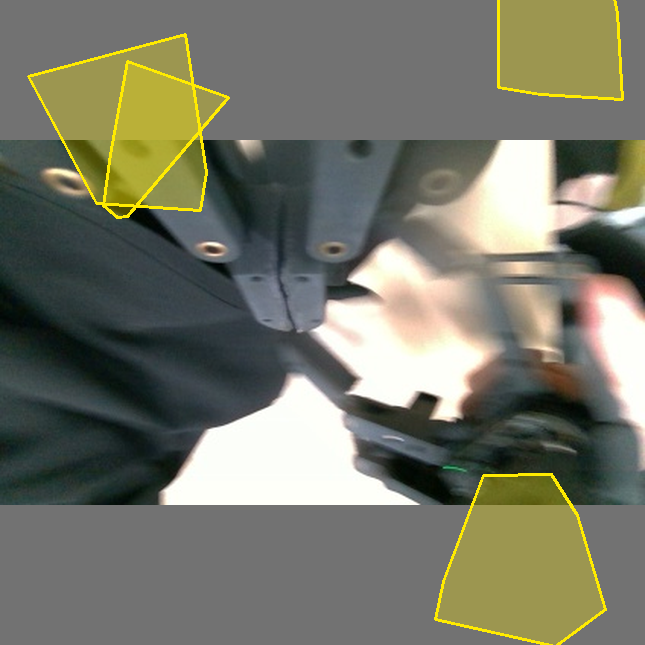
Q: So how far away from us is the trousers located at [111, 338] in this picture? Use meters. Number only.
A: 0.154
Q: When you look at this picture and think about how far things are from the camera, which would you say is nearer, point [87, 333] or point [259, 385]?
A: point [87, 333]
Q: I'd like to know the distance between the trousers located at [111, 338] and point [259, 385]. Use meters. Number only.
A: 0.079
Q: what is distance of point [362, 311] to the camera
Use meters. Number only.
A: 0.199
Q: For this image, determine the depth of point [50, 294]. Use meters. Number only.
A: 0.127
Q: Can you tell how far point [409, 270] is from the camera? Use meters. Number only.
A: 0.189
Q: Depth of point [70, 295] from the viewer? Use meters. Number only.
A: 0.129
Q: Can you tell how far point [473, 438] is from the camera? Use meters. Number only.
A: 0.135
